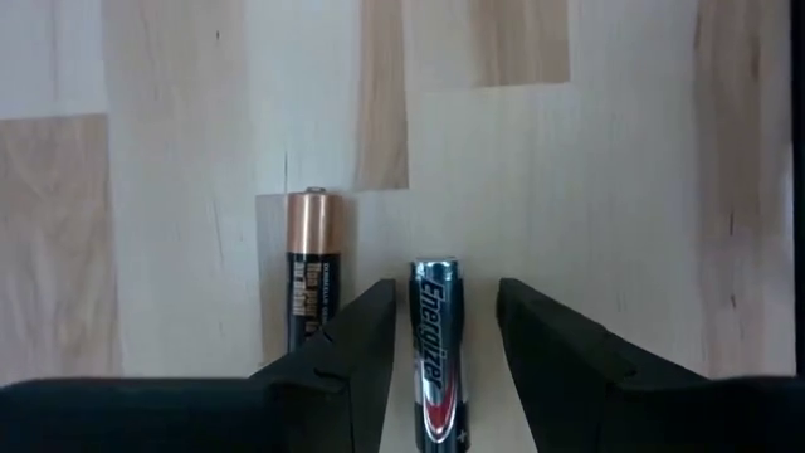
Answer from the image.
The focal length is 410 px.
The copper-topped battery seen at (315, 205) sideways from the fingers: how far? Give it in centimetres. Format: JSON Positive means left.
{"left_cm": 3.1}
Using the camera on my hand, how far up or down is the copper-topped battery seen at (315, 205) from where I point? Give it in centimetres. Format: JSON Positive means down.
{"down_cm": -2.9}
